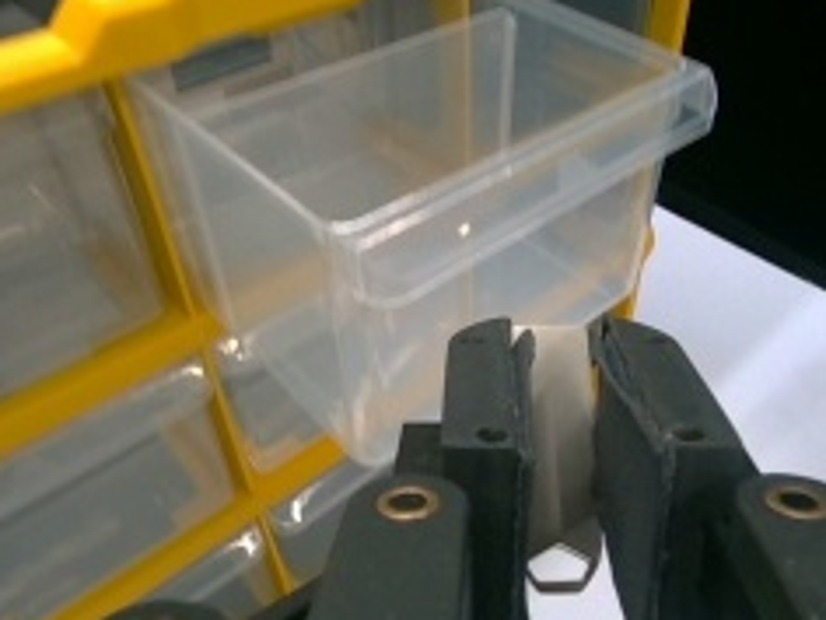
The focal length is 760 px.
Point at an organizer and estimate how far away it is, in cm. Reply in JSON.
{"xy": [379, 162], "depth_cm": 23.3}
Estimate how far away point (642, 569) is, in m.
0.080
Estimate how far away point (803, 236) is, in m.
1.408
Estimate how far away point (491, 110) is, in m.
0.255
